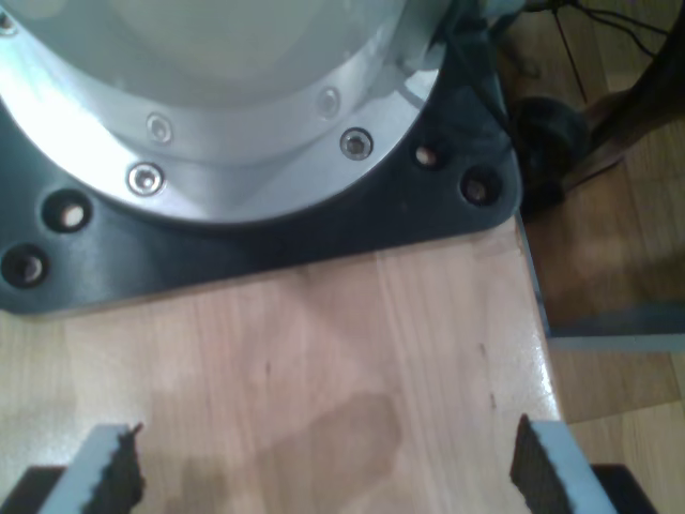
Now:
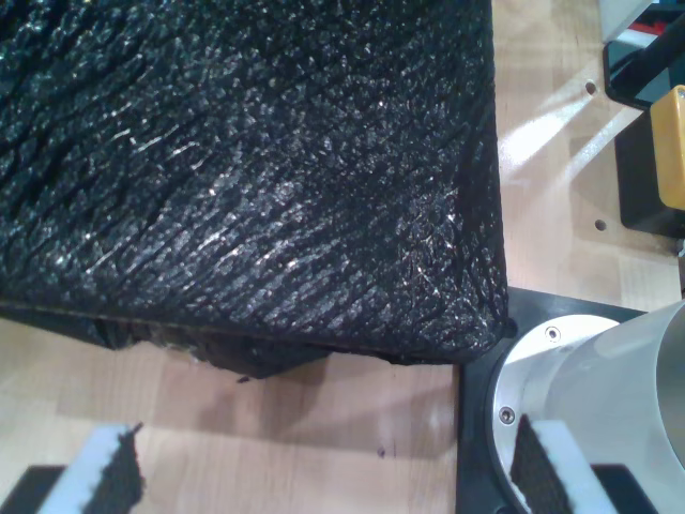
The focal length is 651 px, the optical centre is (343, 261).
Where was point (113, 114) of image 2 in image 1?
out of view
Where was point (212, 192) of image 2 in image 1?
out of view
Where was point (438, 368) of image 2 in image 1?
out of view
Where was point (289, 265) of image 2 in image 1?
out of view
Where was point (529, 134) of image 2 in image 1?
out of view
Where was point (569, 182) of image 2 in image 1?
out of view
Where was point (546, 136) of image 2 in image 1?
out of view
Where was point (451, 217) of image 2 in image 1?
out of view
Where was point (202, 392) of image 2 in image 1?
out of view
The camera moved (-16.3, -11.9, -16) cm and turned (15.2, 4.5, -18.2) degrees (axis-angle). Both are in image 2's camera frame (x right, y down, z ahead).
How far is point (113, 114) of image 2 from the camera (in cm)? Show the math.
Match in image 1: out of view, so can't triangulate
Depth ≈ 24.2 cm
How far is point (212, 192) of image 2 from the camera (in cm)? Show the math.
Match in image 1: out of view, so can't triangulate
Depth ≈ 24.1 cm
